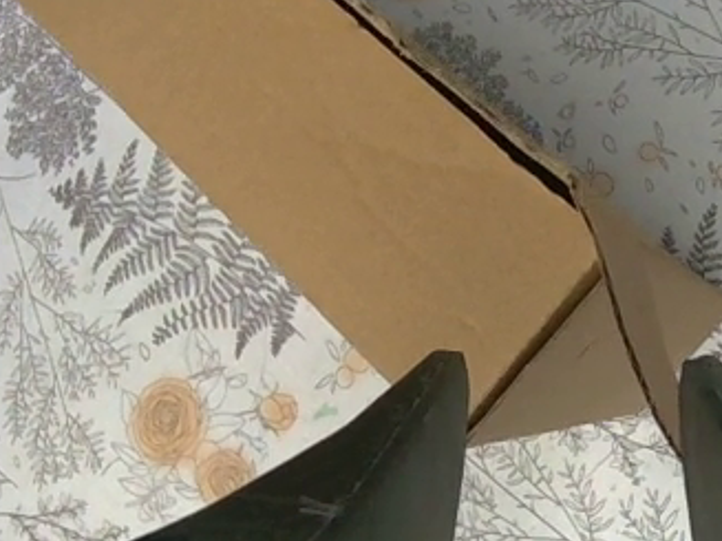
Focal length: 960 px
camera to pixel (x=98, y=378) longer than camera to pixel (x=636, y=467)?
Yes.

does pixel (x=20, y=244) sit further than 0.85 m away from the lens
No.

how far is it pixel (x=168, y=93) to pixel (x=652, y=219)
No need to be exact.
The actual distance between pixel (x=168, y=93) and pixel (x=652, y=219) is close to 0.21 m.

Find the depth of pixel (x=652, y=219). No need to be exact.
The depth at pixel (x=652, y=219) is 0.39 m.

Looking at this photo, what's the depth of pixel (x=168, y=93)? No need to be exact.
Relative to the camera, pixel (x=168, y=93) sits at a depth of 0.27 m.

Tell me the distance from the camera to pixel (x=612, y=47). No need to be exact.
The picture puts pixel (x=612, y=47) at a depth of 0.40 m.

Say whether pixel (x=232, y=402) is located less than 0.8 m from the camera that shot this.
Yes.

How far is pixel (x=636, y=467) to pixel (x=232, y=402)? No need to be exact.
The estimated distance from pixel (x=232, y=402) to pixel (x=636, y=467) is 0.19 m.

